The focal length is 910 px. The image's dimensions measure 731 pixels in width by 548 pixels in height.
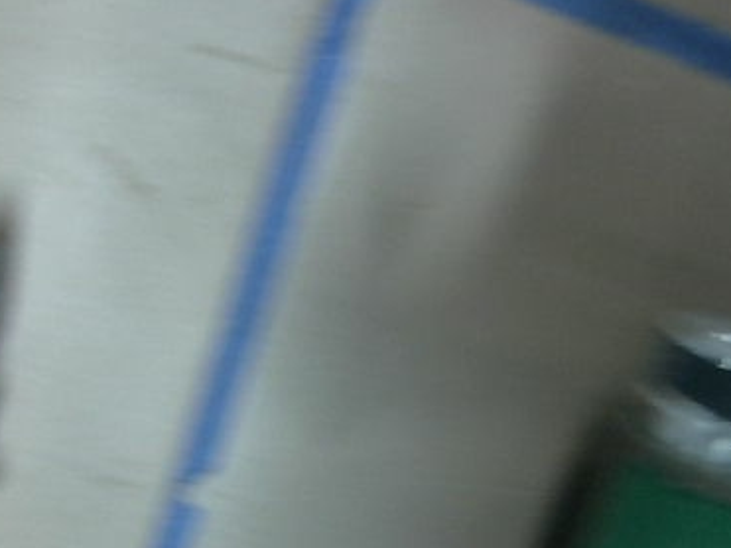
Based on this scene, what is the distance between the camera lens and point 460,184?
0.701 ft

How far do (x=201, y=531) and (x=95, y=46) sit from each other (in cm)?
12.7

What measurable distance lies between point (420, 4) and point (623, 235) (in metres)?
0.071

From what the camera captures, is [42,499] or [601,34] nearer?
[601,34]

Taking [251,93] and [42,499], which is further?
[42,499]

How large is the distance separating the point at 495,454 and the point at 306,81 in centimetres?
10.4

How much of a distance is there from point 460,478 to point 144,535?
0.087 m

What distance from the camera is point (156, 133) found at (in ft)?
0.696

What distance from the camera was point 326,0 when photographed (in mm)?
202

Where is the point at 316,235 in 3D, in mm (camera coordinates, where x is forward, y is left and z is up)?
(219, 12, 9)

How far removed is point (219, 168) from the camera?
8.43 inches

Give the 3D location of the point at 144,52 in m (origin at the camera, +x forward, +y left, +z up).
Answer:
(0.207, 0.049, 0.050)

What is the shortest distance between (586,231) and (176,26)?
0.343ft

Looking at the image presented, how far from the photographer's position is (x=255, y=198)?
8.51 inches

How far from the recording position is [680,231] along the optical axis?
0.215 metres

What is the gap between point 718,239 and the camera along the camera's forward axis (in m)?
0.216

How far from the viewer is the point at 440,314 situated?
223 mm

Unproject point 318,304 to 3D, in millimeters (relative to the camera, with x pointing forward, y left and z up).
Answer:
(224, 12, -8)

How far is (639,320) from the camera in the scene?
0.727 feet

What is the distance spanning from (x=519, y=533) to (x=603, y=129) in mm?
106
